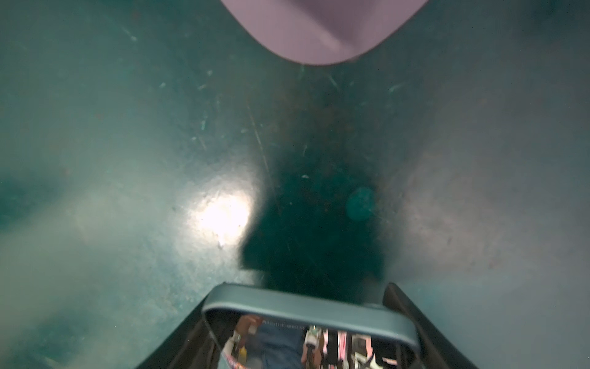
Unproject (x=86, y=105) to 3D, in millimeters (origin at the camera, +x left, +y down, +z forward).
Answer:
(86, -27, 82)

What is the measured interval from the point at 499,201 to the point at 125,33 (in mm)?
149

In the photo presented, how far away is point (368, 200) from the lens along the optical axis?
3.38 inches

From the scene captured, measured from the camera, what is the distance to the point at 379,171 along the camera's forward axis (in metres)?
0.081

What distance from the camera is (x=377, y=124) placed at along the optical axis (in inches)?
2.95

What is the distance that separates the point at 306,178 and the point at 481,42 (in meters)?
0.069

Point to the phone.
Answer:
[309, 307]

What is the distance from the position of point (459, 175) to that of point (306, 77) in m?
0.067

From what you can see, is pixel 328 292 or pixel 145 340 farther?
pixel 145 340

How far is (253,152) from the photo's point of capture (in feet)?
0.271

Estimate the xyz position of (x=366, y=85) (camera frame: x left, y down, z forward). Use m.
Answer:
(-0.021, -0.029, 0.071)

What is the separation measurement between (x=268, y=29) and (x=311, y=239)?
78mm

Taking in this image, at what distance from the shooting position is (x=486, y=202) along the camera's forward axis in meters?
0.082

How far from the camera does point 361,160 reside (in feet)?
0.263

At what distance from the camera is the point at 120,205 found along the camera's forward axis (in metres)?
0.098

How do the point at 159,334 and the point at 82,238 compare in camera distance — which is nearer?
the point at 82,238

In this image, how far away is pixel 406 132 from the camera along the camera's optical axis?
0.246 ft

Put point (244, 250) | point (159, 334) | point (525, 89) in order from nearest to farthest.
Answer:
point (525, 89), point (244, 250), point (159, 334)
